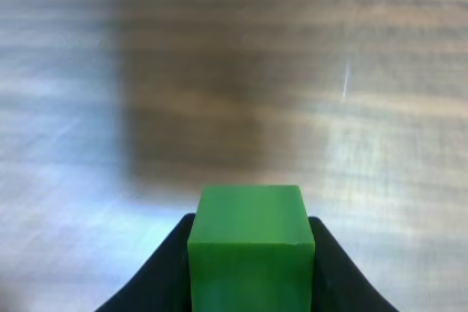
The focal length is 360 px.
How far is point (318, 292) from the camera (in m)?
0.08
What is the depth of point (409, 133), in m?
0.13
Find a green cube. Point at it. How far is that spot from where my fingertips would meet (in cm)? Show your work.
Where the fingertips would meet: pixel (249, 236), depth ~ 9.9 cm
Green cube: pixel (251, 238), depth ~ 7.8 cm
Forward = object depth - fingertip depth = 7.8 - 9.9 = -2.1 cm
Right of the fingertips ~ 0.0 cm
Down from the fingertips ~ -0.6 cm
Distance = sqrt(forward**2 + right**2 + down**2) = sqrt((-2.1)**2 + 0.0**2 + (-0.6)**2) = 2.2 cm
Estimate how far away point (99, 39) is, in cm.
12.0
